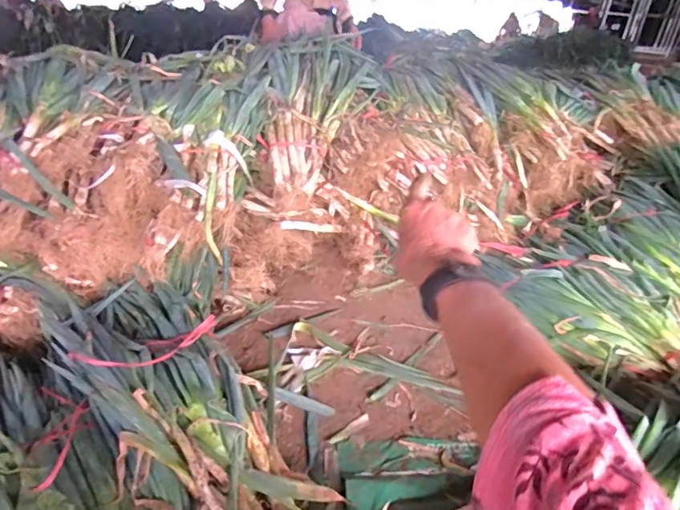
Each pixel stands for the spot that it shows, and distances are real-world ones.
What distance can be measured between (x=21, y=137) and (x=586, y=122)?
2162 millimetres

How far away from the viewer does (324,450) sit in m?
1.063

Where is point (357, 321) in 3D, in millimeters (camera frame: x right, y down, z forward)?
(56, 218, 1478)

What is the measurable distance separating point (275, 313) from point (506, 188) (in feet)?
3.352

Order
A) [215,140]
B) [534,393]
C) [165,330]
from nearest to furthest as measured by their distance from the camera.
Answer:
[534,393] → [165,330] → [215,140]

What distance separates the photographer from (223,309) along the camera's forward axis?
1.466 meters

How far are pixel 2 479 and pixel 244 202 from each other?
945mm

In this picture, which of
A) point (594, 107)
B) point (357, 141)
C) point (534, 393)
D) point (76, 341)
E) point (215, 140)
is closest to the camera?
point (534, 393)

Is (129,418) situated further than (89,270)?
No

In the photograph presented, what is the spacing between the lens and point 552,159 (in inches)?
70.46

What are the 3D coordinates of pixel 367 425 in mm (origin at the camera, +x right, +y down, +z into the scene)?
(69, 427, 1135)

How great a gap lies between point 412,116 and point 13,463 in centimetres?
164.4

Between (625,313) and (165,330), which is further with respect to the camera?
(625,313)

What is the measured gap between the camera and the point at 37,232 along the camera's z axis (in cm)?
126.7

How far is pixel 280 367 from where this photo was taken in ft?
4.088

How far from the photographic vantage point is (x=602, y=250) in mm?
1548

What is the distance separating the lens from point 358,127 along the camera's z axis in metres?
1.631

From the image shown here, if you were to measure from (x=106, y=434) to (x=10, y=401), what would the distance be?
21.5 cm

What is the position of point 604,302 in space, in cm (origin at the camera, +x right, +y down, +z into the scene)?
(82.9, 15.0, 142.2)

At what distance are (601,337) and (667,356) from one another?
0.163 m

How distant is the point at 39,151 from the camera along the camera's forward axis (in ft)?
4.051

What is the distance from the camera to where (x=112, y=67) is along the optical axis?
1.604 metres
